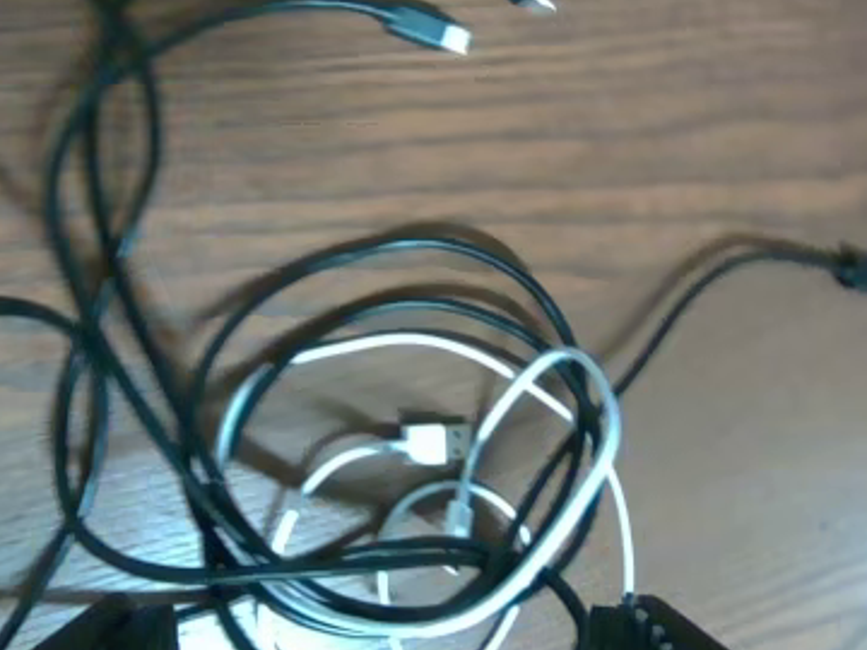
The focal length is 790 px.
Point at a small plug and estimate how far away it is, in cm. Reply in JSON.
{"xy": [417, 25], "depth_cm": 26.1}
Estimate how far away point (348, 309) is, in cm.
26.5
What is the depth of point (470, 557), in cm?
26.5
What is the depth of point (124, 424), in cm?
24.3
